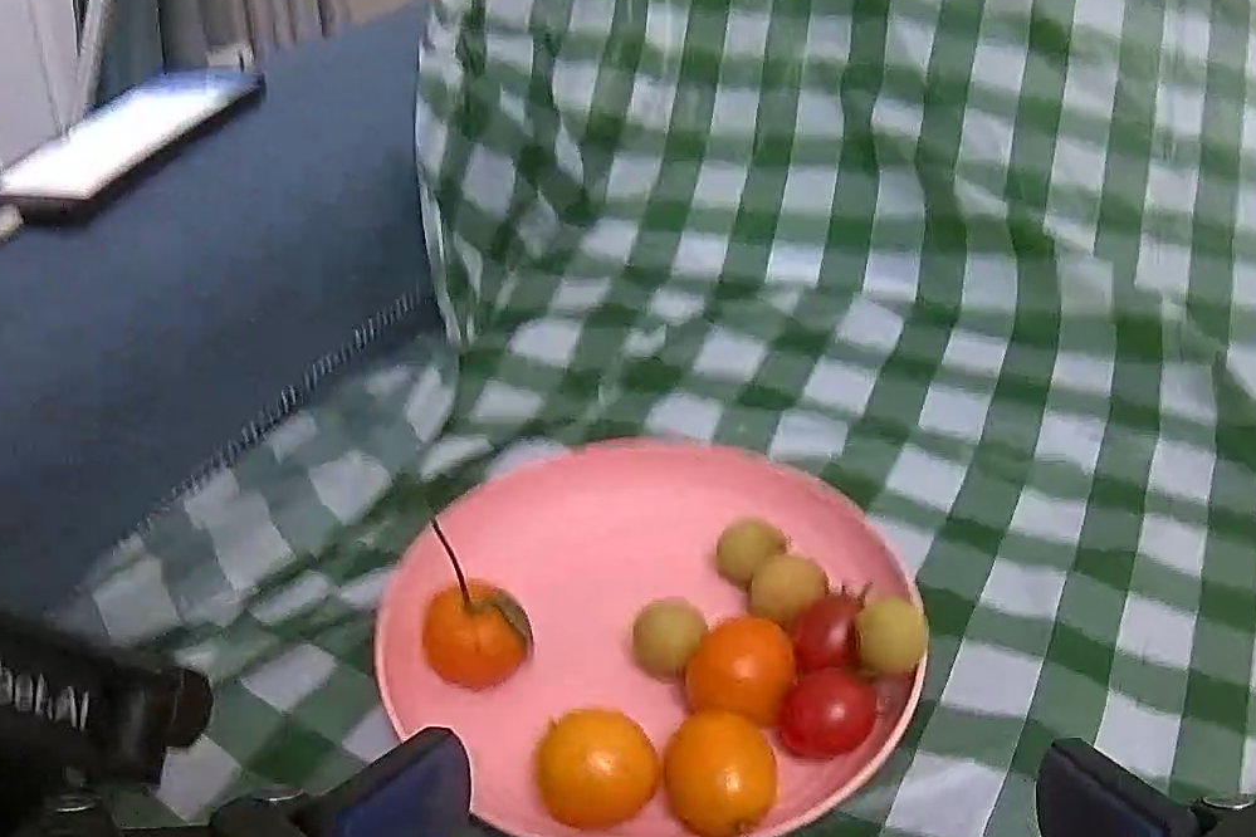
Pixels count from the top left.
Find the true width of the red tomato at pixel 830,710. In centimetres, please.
3.2 centimetres.
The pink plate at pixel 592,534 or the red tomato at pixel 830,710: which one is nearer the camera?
The red tomato.
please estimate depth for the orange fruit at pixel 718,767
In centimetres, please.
27.7 centimetres.
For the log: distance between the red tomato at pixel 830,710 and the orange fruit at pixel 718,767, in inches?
1.8 inches.
